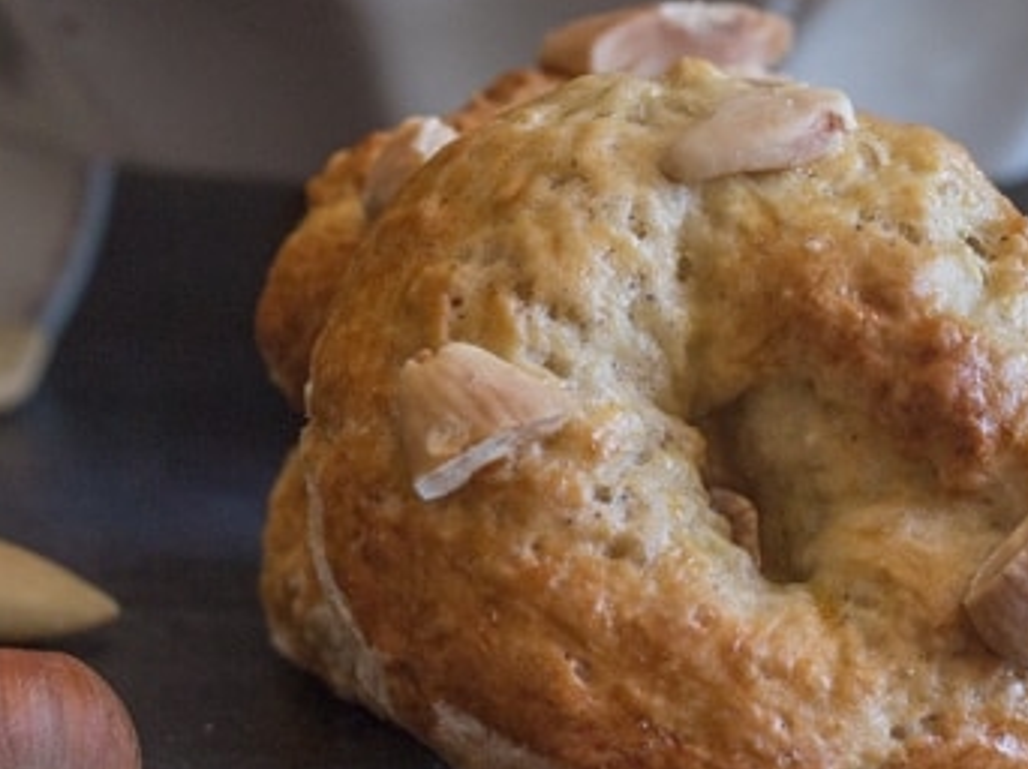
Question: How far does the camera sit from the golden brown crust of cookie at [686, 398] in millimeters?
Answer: 333 mm

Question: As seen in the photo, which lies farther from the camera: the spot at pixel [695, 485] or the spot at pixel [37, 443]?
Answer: The spot at pixel [37, 443]

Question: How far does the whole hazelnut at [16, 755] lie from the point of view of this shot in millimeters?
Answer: 334 mm

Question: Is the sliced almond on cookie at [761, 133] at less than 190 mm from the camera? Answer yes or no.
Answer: No

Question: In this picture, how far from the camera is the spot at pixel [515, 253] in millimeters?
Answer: 330 mm

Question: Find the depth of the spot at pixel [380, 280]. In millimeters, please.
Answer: 338 mm

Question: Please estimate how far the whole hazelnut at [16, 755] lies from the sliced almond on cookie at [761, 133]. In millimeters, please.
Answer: 71 mm

